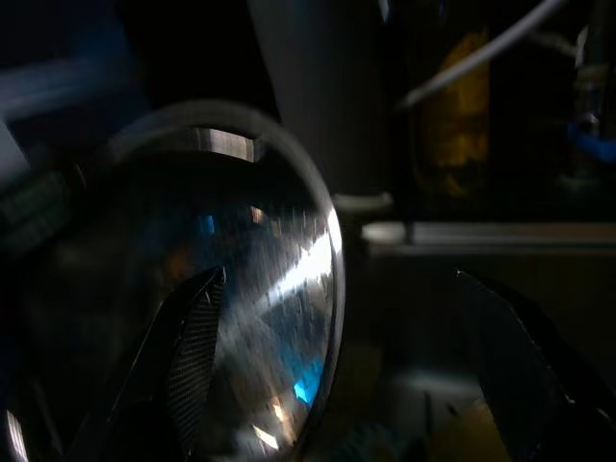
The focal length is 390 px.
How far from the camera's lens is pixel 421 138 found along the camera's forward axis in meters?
0.44

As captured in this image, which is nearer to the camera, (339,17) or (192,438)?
(192,438)

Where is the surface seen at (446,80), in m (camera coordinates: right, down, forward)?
(0.128, -0.131, 0.356)

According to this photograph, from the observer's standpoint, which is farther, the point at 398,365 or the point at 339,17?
the point at 398,365

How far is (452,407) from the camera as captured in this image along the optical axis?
44.8 centimetres

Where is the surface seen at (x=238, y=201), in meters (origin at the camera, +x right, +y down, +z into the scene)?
(-0.029, -0.009, 0.163)

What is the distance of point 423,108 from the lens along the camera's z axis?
0.42m

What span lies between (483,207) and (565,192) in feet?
0.25

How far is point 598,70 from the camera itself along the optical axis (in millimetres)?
329

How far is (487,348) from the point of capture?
0.08 meters

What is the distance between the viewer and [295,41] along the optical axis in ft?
1.19

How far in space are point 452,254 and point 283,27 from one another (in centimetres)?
27.9

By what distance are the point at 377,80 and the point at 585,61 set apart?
0.18 meters

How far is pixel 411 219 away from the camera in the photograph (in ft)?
1.42

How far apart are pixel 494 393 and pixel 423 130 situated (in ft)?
1.28

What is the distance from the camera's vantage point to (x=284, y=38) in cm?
36.8

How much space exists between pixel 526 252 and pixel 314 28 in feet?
0.95

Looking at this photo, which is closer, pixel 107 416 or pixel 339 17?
pixel 107 416

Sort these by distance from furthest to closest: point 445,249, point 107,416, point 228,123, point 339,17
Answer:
point 445,249 → point 339,17 → point 228,123 → point 107,416

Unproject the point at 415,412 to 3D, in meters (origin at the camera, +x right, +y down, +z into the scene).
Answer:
(0.127, 0.222, 0.452)

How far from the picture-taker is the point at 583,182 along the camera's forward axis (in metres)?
0.38

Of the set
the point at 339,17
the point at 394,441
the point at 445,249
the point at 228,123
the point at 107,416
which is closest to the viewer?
the point at 107,416

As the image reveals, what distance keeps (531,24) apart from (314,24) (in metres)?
0.17
